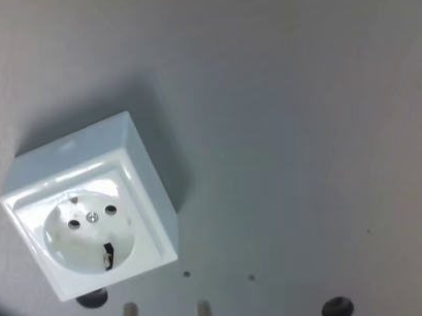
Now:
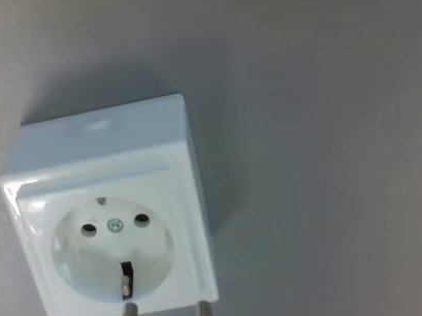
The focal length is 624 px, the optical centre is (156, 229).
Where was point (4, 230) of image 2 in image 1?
[19, 238]
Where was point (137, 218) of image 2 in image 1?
[107, 209]
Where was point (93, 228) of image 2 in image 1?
[77, 222]
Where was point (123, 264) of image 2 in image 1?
[105, 245]
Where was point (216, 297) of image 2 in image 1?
[175, 258]
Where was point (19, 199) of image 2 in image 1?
[15, 210]
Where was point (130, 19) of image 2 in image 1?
[76, 65]
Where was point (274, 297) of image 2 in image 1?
[238, 254]
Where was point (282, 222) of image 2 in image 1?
[228, 193]
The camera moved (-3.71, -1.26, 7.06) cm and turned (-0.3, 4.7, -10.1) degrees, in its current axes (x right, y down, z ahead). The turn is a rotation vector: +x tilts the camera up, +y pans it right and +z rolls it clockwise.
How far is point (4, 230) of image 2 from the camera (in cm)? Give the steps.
In image 1: (19, 238)
Lens distortion: small
Corrected for the turn = (19, 238) rotated by (0.3, -4.7, 10.1) degrees = (-35, 206)
Shift in x = -35 - 4 = -39 px
Pixels from centre = -35 - 156 = -191 px
Depth = (focal length × move right - pixels from centre × move ahead) / shift = (624 × (-3.71) - (-191) × 7.06) / (-39) = (-2315.04 - (-1348.46)) / (-39) = -966.58 / (-39) = 24.8 cm
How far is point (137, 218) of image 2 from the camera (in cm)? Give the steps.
In image 1: (107, 209)
Lens distortion: small
Corrected for the turn = (107, 209) rotated by (0.3, -4.7, 10.1) degrees = (60, 193)
Shift in x = 60 - 137 = -77 px
Pixels from centre = 60 - 156 = -96 px
Depth = (focal length × move right - pixels from centre × move ahead) / shift = (624 × (-3.71) - (-96) × 7.06) / (-77) = (-2315.04 - (-677.76)) / (-77) = -1637.28 / (-77) = 21.3 cm
